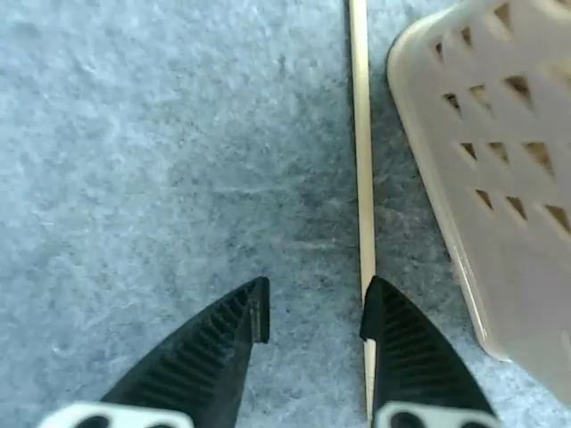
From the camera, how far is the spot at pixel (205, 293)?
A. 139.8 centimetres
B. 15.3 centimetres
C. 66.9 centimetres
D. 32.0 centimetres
B

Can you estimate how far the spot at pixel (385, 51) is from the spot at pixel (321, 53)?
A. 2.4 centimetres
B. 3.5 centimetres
A

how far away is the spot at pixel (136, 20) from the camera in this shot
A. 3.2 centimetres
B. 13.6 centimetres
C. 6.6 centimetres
B

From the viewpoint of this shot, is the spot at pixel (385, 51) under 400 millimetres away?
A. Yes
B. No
A

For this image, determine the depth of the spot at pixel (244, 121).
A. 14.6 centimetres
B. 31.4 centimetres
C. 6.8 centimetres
A

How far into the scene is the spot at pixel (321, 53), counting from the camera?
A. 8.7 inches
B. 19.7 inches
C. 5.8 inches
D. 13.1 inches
C

